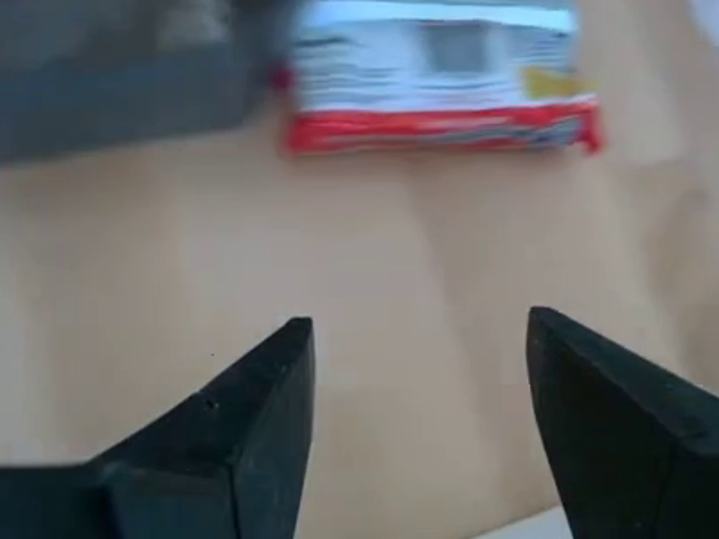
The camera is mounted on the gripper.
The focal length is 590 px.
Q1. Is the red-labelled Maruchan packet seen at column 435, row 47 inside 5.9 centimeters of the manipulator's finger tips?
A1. No

